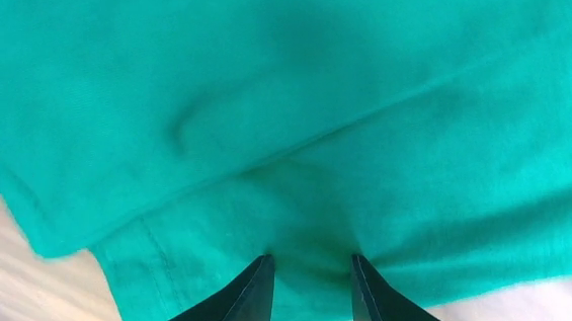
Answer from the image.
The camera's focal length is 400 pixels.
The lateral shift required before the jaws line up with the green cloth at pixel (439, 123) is 4 centimetres right.
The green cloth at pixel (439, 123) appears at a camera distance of 12 centimetres.
